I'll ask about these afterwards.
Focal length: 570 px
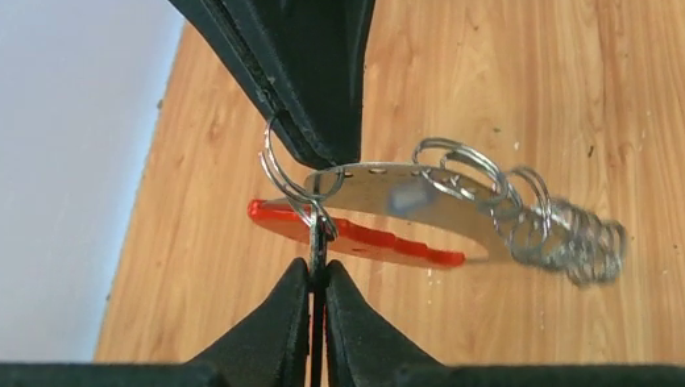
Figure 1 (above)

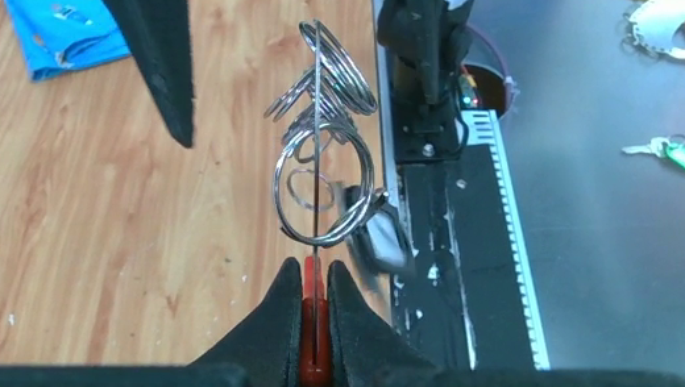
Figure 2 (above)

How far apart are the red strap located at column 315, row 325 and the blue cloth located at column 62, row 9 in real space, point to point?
75.9 centimeters
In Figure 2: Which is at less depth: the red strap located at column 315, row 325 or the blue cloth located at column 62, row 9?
The red strap
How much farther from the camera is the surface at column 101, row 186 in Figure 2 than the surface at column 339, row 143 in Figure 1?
46.5 centimeters
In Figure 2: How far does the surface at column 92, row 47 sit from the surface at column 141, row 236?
28.4 centimeters
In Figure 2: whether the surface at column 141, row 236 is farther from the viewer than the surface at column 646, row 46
Nope
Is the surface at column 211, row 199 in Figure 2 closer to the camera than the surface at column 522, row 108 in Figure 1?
Nope
